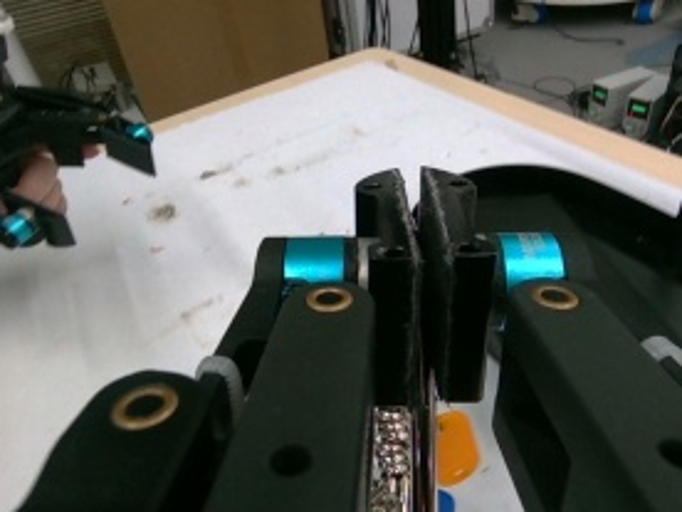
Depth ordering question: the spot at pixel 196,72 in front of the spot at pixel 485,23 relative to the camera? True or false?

True.

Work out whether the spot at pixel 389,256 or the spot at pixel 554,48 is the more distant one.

The spot at pixel 554,48.

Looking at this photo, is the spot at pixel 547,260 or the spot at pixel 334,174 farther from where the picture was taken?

The spot at pixel 334,174.

